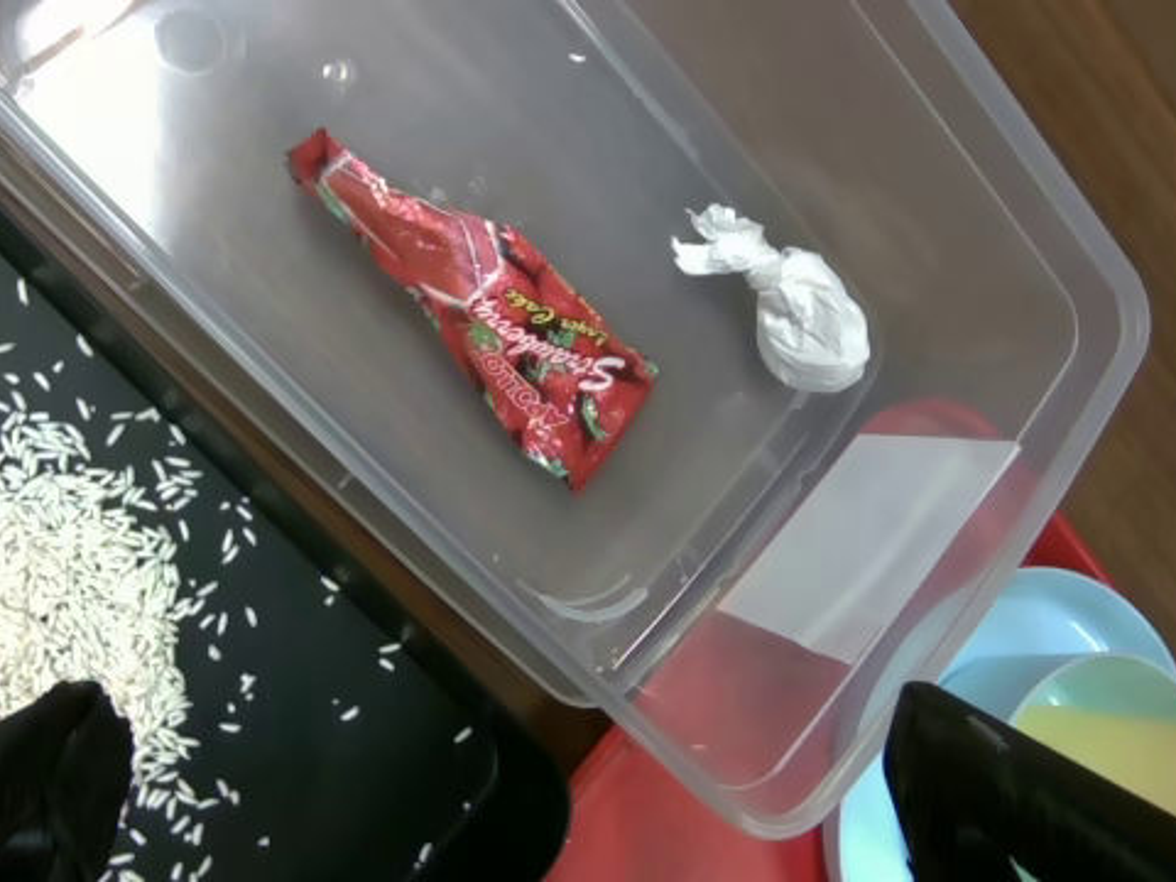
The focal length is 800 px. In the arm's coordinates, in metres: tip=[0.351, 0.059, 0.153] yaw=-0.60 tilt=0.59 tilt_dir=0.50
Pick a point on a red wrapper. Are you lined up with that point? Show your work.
Red wrapper: pixel (469, 309)
Where the gripper would land: (352, 582)
Gap right in the picture: about 0.033 m
Gap up in the picture: about 0.086 m
Picture right, in the arm's axes = (cos(yaw), sin(yaw)) = (cos(-0.60), sin(-0.60)) = (0.825, -0.565)
Picture up, in the arm's axes = (-sin(yaw), cos(yaw)) = (0.565, 0.825)
Move = gap right * picture right + gap up * picture up = 0.033 * (0.825, -0.565) + 0.086 * (0.565, 0.825) = (0.076, 0.052) m
New position = tip + move = (0.351, 0.059) + (0.076, 0.052) = (0.427, 0.111) m
Length of the move = sqrt(0.076^2 + 0.052^2) = 0.092 m
Lined up (within 0.02 m)? 0.092 >= 0.02, so no
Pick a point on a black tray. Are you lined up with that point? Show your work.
Black tray: pixel (336, 662)
Where the gripper would land: (352, 582)
Gap right in the picture: about -0.005 m
Gap up in the picture: about -0.025 m
Picture right, in the arm's axes = (cos(yaw), sin(yaw)) = (cos(-0.60), sin(-0.60)) = (0.825, -0.565)
Picture up, in the arm's axes = (-sin(yaw), cos(yaw)) = (0.565, 0.825)
Move = gap right * picture right + gap up * picture up = -0.005 * (0.825, -0.565) + (-0.025) * (0.565, 0.825) = (-0.018, -0.018) m
New position = tip + move = (0.351, 0.059) + (-0.018, -0.018) = (0.333, 0.041) m
Length of the move = sqrt((-0.018)^2 + (-0.018)^2) = 0.025 m
Lined up (within 0.02 m)? 0.025 >= 0.02, so no
